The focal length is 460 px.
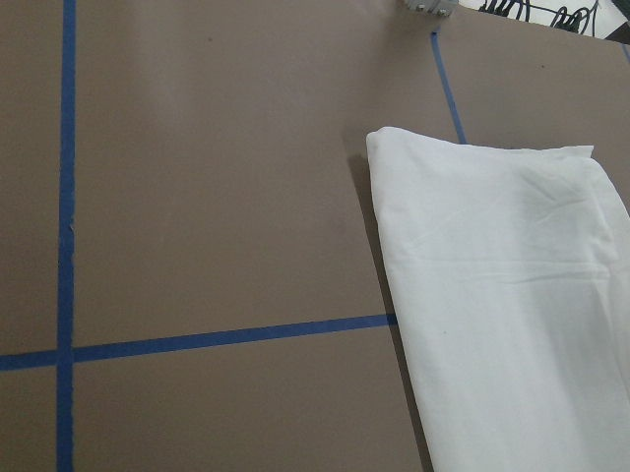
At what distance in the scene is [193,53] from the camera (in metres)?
0.425

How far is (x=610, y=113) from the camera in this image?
2.146 ft

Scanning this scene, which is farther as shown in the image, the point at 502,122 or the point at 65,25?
the point at 502,122

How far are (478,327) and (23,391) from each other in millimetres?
366

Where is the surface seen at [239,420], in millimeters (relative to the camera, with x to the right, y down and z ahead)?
(-55, 131, 330)

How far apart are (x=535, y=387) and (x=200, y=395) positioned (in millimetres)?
308

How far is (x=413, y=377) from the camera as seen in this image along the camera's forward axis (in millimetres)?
387

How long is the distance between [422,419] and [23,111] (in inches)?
15.75

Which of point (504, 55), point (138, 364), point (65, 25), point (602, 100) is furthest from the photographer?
point (602, 100)

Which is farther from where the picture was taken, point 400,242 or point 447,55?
point 447,55

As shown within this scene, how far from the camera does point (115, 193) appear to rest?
0.354 m

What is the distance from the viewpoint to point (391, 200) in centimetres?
43.5

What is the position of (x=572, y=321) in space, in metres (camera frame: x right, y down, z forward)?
(0.267, 0.086, 0.475)

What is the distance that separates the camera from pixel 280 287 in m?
0.377

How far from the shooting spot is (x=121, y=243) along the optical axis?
343mm

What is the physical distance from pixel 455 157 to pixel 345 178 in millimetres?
128

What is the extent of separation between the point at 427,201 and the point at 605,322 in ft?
0.787

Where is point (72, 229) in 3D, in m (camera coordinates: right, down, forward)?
(-0.177, -0.007, 0.333)

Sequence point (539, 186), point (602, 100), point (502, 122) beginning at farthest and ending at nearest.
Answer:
1. point (602, 100)
2. point (502, 122)
3. point (539, 186)

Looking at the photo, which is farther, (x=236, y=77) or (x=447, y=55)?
(x=447, y=55)

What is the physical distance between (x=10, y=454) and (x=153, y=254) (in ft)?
0.502

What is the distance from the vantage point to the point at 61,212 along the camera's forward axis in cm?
33.4

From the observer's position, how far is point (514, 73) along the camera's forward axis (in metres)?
0.601
